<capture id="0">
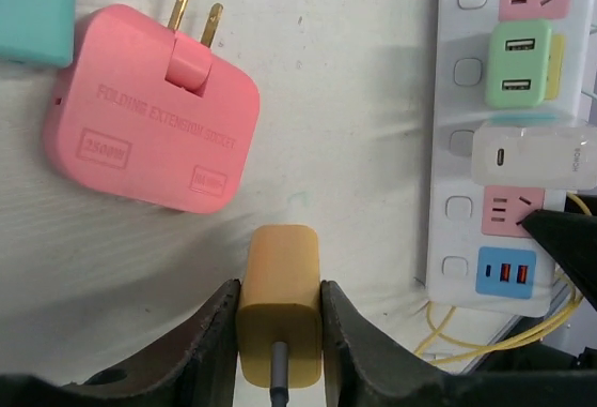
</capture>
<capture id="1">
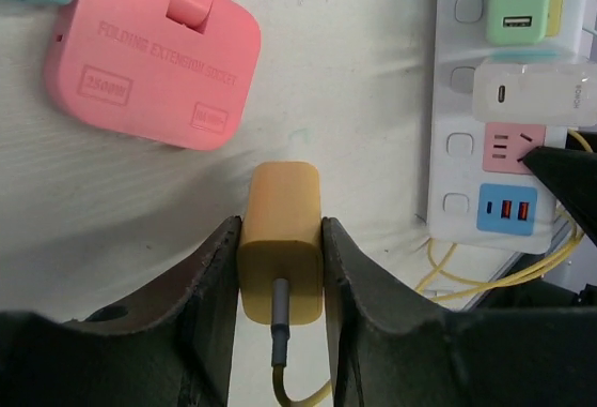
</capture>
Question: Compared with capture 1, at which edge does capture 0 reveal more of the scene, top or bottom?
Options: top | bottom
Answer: top

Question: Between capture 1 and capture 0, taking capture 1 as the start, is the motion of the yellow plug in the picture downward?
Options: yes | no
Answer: yes

